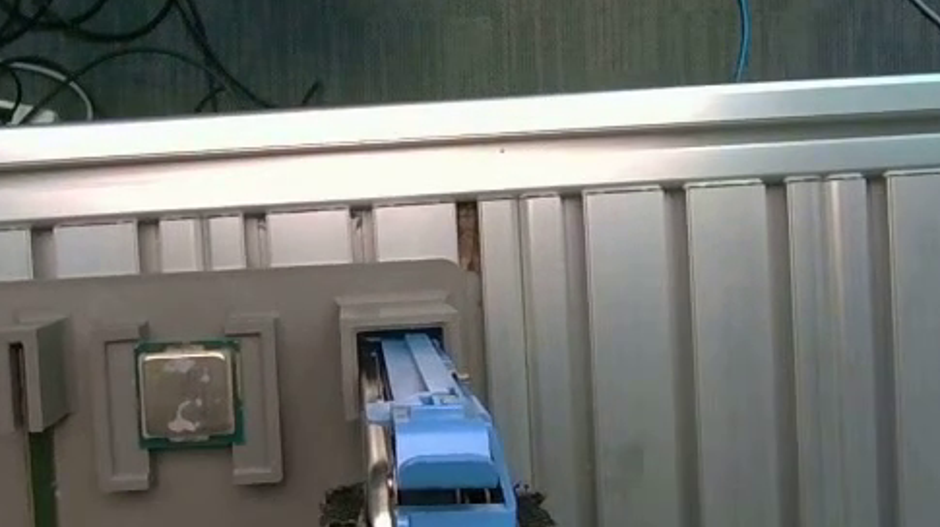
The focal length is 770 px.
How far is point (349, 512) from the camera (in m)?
0.15
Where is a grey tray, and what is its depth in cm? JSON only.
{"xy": [285, 293], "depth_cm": 28.2}
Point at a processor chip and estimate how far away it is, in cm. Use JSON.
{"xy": [188, 396], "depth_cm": 26.8}
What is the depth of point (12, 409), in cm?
25.7
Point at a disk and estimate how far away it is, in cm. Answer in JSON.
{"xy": [438, 429], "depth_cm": 14.2}
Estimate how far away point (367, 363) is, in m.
0.24
